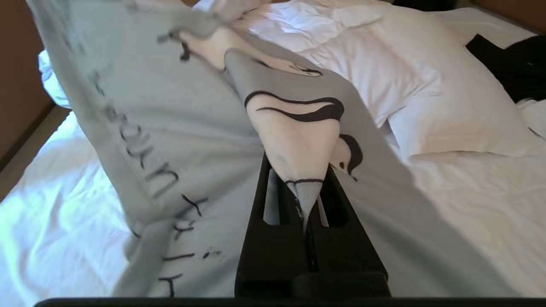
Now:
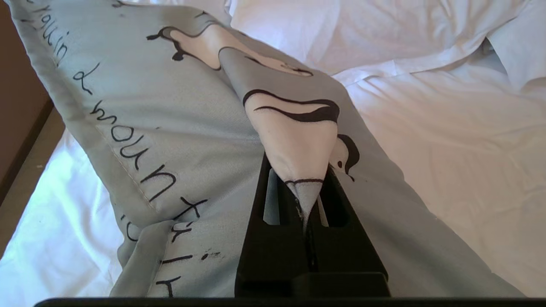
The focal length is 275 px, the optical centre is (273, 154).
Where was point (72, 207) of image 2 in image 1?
[12, 247]
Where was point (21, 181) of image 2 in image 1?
out of view
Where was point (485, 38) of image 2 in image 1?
[386, 119]
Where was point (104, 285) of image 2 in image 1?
out of view
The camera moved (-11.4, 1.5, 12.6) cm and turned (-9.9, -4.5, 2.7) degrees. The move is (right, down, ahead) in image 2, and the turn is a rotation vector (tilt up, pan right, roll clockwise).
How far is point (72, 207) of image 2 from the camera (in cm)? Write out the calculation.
Same point in image 1: (12, 247)
Lens distortion: small
Without the rotation = (12, 247) rotated by (9.9, 4.5, -2.7) degrees = (63, 203)
Shift in x = 63 - 72 = -9 px, too small to triangulate
Estimated depth ~ 52.6 cm
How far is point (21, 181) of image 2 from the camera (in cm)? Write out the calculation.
Same point in image 1: out of view, so can't triangulate
Estimated depth ~ 132.3 cm
